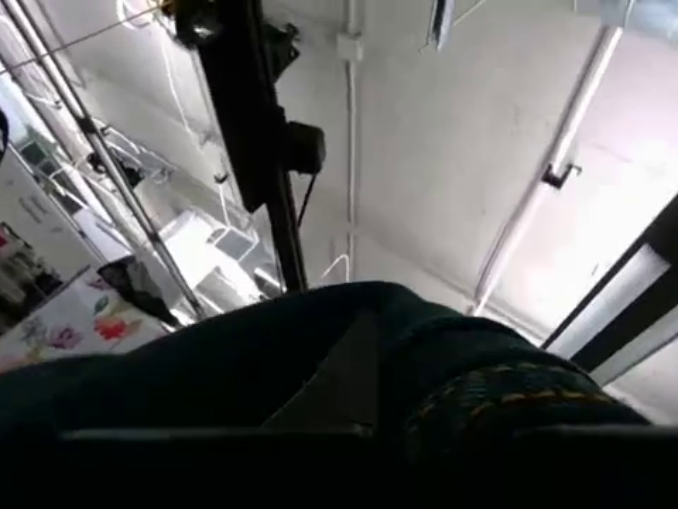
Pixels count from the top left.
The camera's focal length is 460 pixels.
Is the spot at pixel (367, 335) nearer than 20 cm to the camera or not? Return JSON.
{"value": true}

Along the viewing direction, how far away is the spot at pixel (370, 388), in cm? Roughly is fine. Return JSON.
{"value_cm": 7}

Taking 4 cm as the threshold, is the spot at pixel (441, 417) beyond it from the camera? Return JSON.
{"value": true}

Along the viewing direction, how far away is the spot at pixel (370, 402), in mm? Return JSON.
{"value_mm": 64}

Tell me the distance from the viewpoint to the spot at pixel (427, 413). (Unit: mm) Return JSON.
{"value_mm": 72}

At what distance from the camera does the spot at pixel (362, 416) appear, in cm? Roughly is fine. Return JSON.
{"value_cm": 6}

